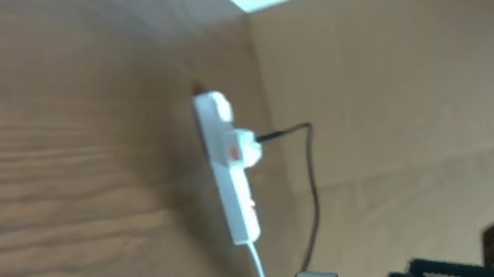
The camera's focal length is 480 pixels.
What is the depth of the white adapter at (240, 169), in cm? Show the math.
Real size ≈ 20.1 cm
Edge pixels: (217, 92), (259, 234)
Size in the image = √((259 - 217)² + (234 - 92)²) = 148 px
Distance from the camera = focal length · real size / size in the image = 480 · 20.1 / 148 = 65.2 cm
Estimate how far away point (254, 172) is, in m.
0.80
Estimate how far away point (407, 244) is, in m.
1.00
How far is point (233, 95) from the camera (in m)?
0.80
